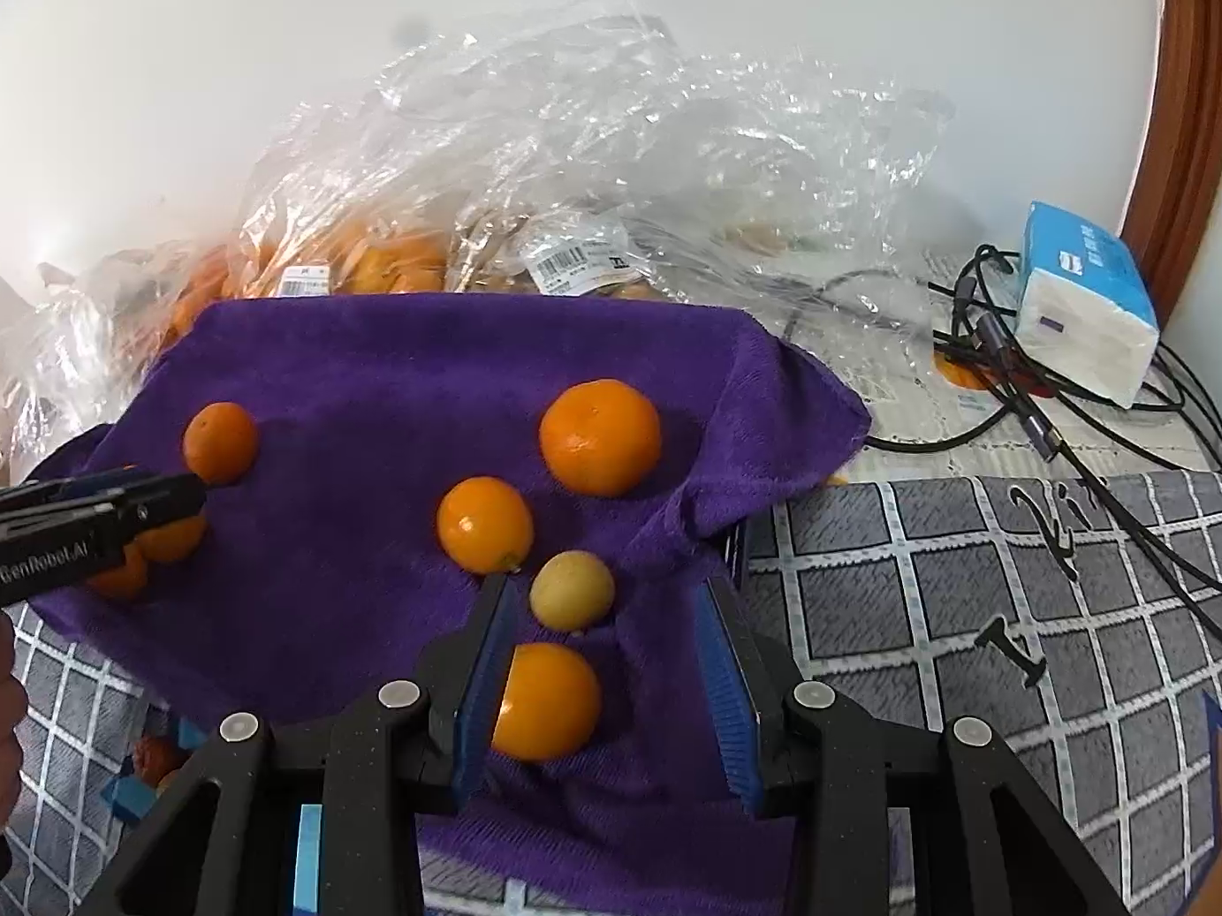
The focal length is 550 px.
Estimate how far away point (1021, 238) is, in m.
0.30
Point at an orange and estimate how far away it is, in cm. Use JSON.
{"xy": [601, 435], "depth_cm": 17.8}
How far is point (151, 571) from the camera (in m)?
0.18
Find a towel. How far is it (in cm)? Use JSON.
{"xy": [316, 586], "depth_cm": 18.0}
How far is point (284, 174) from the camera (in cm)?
28.3
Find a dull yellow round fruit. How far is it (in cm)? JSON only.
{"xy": [572, 594], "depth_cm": 15.5}
